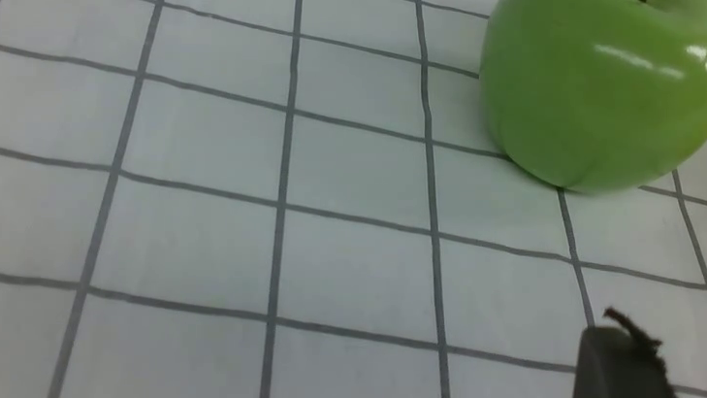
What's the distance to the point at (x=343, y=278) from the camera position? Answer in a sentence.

It's roughly 24.6 centimetres from the lens.

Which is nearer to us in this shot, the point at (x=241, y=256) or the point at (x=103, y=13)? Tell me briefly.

Closer: the point at (x=241, y=256)

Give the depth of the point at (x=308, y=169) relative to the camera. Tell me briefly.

Depth: 26.9 centimetres.

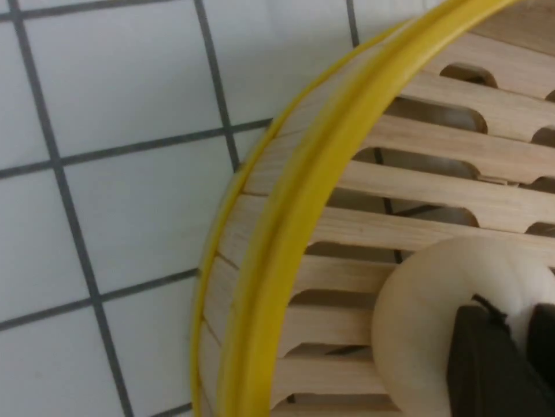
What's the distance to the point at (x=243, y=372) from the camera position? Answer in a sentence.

It's roughly 9.5 centimetres from the lens.

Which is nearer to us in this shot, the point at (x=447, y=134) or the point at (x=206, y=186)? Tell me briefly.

Closer: the point at (x=447, y=134)

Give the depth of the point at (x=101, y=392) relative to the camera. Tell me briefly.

Depth: 15.5 centimetres.

